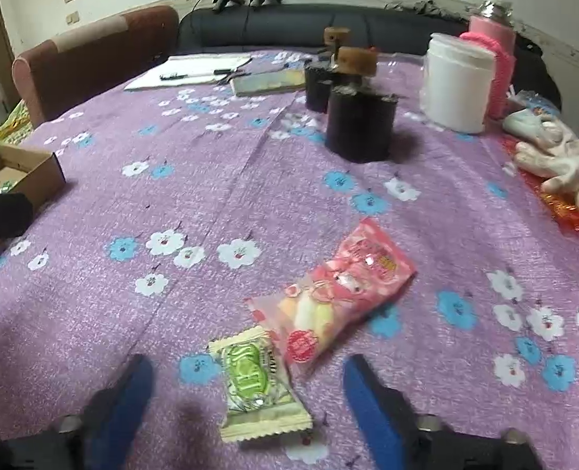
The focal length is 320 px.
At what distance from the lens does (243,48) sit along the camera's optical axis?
1.30 metres

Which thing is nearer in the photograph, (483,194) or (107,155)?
(483,194)

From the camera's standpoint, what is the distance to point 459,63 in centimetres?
27.2

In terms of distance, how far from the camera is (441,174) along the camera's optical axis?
245 mm

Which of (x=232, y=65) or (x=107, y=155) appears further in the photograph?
(x=232, y=65)

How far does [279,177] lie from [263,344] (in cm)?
14.5

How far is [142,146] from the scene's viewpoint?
0.29m

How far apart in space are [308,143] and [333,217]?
0.10m

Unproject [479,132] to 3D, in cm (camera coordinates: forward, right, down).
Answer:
(32.3, 23.1, -12.8)

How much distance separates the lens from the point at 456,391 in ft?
0.40

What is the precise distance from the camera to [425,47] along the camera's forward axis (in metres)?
1.08

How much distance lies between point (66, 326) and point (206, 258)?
0.308 ft

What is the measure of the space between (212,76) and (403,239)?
435mm

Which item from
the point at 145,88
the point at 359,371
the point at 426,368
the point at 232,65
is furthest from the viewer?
the point at 232,65

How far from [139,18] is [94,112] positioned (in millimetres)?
1365

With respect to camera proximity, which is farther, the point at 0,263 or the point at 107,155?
the point at 107,155

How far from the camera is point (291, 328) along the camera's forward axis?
0.13 meters

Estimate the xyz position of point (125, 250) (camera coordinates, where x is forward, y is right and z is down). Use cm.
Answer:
(18.9, -10.7, 0.8)

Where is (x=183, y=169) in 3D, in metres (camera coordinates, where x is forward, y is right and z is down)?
(0.255, -0.087, -0.057)

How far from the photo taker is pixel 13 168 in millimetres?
298

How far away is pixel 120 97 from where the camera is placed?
450mm

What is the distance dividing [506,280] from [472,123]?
0.23 metres

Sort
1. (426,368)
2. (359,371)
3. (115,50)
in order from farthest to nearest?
(115,50)
(426,368)
(359,371)
